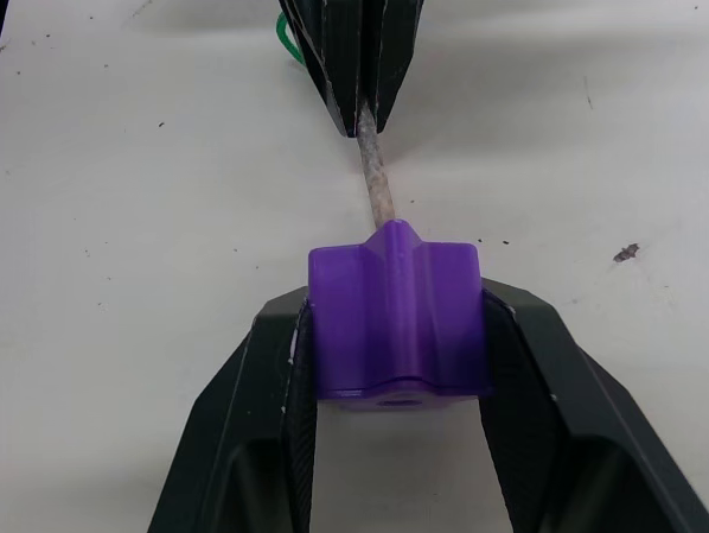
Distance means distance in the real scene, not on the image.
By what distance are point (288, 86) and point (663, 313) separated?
4.33 inches

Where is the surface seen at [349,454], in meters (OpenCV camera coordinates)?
(-0.001, 0.036, 0.089)

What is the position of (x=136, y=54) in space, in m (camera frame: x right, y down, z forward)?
(-0.064, -0.063, 0.135)

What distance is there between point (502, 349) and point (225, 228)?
0.230 ft

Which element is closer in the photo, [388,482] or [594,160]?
[388,482]

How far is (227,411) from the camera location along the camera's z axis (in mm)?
62

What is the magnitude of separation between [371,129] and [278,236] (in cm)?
3.3

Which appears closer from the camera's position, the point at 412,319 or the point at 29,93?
the point at 412,319

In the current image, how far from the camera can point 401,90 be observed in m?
0.127

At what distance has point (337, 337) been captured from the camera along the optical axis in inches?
3.15

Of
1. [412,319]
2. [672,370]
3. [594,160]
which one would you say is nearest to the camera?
[412,319]

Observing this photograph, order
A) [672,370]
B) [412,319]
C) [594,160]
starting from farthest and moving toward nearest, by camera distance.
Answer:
[594,160] → [672,370] → [412,319]

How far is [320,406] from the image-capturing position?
94 millimetres

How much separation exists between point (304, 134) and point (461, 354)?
2.89 inches

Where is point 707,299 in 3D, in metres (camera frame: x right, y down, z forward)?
(0.081, 0.008, 0.107)

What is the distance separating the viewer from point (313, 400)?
0.261ft

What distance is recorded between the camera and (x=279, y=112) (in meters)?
0.126

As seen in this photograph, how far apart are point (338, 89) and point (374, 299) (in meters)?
0.046

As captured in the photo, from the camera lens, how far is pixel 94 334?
102 mm

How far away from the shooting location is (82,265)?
0.108m

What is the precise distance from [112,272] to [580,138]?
0.123 m

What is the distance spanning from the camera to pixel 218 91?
0.422ft

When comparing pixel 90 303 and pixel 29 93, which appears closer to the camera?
pixel 90 303
